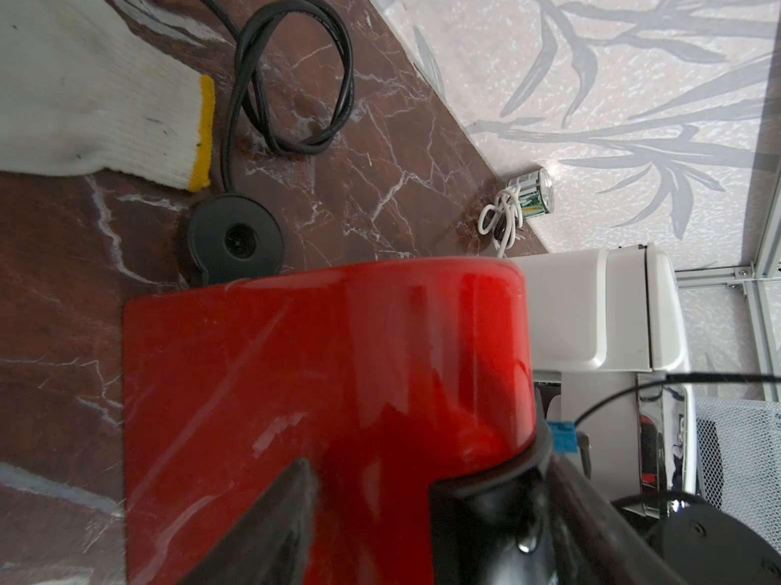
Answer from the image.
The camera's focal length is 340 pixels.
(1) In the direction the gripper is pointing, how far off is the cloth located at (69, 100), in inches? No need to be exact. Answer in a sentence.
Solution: Along where the gripper points, the separation between its tips and the cloth located at (69, 100) is 5 inches.
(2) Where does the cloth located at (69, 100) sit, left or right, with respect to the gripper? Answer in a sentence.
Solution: In the photo, the cloth located at (69, 100) is found to the left of the gripper.
